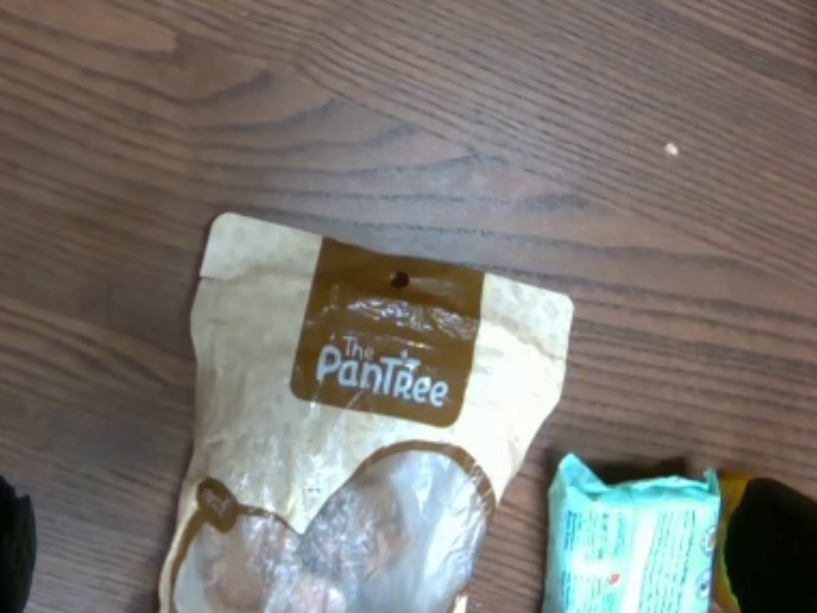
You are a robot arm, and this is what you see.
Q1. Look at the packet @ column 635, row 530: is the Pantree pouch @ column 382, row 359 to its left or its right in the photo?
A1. left

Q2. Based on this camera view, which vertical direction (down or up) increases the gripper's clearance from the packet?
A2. up

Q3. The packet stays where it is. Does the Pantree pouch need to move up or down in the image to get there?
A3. down

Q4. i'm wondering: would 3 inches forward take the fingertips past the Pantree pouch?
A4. no

